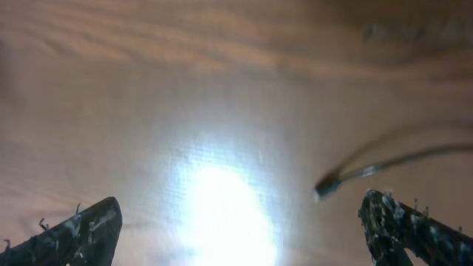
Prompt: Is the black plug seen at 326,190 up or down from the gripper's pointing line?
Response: down

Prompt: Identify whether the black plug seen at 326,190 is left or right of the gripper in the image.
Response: right

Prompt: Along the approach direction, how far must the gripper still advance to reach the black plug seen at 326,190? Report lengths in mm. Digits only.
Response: 111

